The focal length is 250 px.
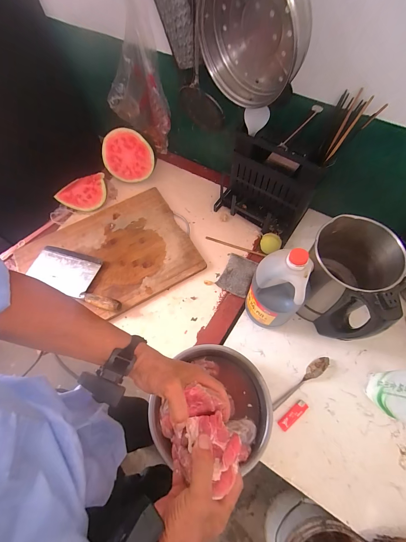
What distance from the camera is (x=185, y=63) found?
67.2 centimetres

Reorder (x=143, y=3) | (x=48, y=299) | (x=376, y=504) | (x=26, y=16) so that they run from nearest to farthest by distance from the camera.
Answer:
1. (x=48, y=299)
2. (x=376, y=504)
3. (x=143, y=3)
4. (x=26, y=16)

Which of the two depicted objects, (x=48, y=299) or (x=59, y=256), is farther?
(x=59, y=256)

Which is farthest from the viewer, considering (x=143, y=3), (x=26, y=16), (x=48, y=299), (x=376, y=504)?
(x=26, y=16)

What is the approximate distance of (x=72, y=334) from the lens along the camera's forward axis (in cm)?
33.5

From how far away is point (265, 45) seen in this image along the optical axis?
522mm

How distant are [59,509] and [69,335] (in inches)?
7.05

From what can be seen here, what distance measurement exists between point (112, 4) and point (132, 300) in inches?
32.86

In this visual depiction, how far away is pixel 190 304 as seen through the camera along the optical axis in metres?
0.696

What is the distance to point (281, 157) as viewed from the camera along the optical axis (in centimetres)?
61.9

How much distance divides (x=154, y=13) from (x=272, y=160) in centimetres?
50.0

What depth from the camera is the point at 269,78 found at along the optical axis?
567 mm

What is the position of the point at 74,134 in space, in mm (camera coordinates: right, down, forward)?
(-544, -580, 1050)

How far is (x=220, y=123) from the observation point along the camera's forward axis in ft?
2.400

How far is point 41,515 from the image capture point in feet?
0.771

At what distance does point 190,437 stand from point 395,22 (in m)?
0.742

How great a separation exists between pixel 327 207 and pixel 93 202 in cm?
74.6

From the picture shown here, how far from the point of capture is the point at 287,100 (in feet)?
1.884

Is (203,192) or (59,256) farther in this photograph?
(203,192)

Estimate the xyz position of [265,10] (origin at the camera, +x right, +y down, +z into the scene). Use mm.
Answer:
(117, -487, 464)

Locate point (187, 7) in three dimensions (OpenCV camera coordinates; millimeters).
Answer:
(-36, -596, 559)

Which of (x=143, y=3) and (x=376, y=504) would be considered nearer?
(x=376, y=504)

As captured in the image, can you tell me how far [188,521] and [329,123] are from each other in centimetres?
72.9
